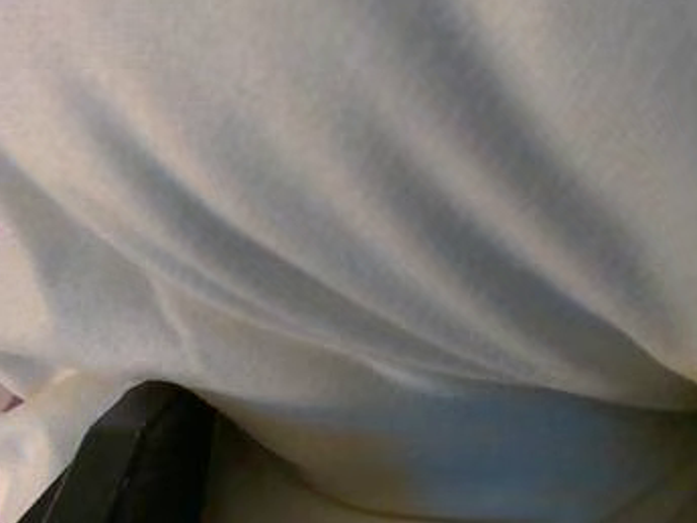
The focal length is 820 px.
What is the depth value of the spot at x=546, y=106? ~58 mm.
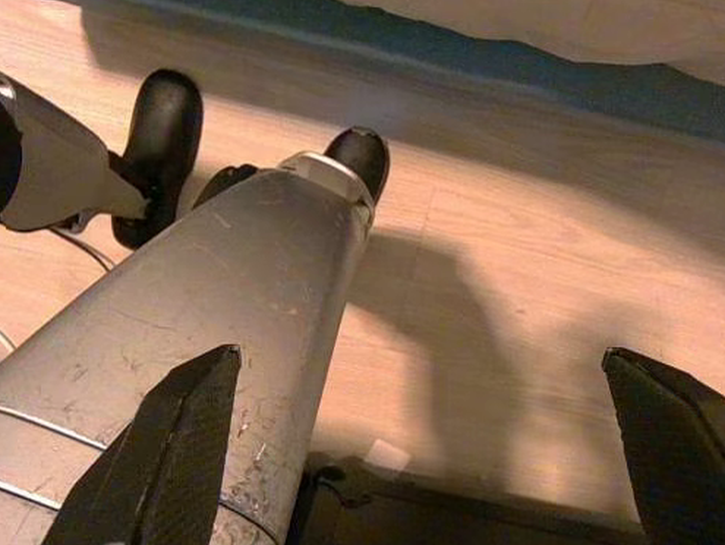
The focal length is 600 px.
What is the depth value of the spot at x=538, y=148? ~579 mm.
